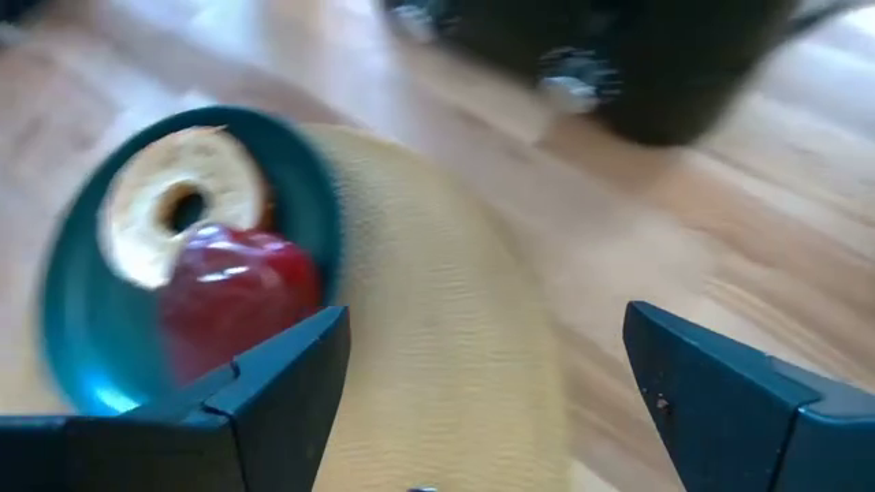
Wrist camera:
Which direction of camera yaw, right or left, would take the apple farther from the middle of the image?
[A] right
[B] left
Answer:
A
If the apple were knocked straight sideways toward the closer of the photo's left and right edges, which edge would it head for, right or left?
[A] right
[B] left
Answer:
B
